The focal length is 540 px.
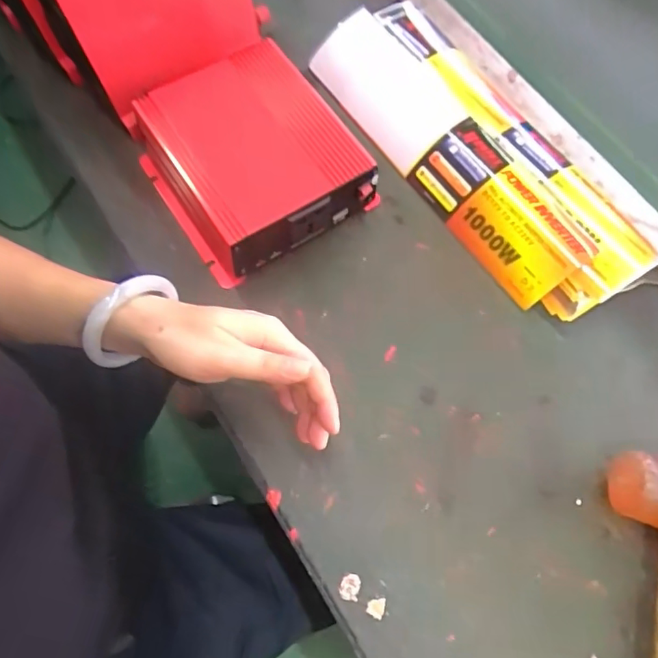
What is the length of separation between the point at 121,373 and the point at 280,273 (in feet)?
1.046

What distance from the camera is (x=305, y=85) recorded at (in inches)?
17.80

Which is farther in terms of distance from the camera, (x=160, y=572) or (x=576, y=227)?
(x=160, y=572)

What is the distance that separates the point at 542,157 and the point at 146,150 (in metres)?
0.357

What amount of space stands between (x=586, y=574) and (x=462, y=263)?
263mm

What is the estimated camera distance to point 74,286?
37.3 centimetres

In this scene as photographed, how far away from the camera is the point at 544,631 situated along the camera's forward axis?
1.268ft

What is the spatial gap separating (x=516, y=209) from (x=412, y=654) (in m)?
0.356

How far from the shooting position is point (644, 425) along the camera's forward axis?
1.430 ft

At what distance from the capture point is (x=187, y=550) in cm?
55.7

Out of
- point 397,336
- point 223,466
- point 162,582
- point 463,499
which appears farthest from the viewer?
point 223,466

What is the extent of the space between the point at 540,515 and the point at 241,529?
0.323m

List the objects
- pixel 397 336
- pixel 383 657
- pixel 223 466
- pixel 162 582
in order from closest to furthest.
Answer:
pixel 383 657 → pixel 397 336 → pixel 162 582 → pixel 223 466

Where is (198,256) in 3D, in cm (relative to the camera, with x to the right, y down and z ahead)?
(-11.4, -6.3, 47.3)

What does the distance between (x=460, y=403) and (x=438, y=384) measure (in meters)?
0.024

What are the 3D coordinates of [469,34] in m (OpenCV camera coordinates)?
(0.141, -0.296, 0.546)

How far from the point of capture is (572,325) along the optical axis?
470 millimetres

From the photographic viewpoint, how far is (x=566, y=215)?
1.496 feet

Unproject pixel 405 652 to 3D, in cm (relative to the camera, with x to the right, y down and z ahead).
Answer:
(5.4, 22.6, 37.9)

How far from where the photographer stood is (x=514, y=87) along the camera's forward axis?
0.554m

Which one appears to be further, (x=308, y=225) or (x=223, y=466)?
(x=223, y=466)

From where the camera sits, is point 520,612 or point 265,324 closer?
point 265,324

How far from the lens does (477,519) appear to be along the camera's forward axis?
0.414 m
